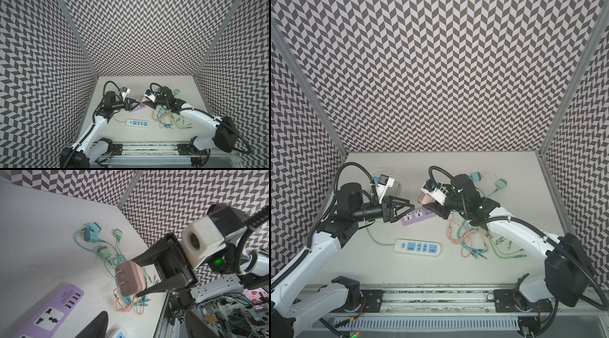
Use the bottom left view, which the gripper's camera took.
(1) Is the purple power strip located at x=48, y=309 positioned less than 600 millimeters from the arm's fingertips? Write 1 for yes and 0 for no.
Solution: 1
